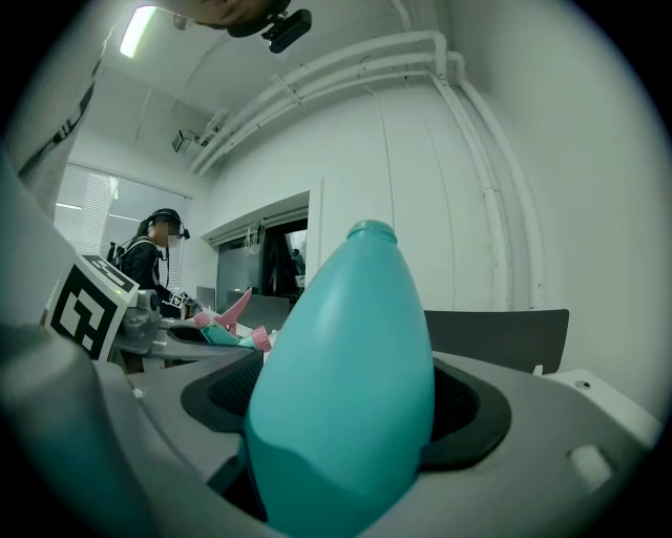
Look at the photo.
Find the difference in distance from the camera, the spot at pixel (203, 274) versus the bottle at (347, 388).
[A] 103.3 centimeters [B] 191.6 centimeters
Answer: [B] 191.6 centimeters
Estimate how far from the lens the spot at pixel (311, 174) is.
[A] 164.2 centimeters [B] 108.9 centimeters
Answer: [B] 108.9 centimeters
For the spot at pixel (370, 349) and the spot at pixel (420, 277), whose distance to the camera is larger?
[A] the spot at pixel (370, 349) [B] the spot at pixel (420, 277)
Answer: [B] the spot at pixel (420, 277)
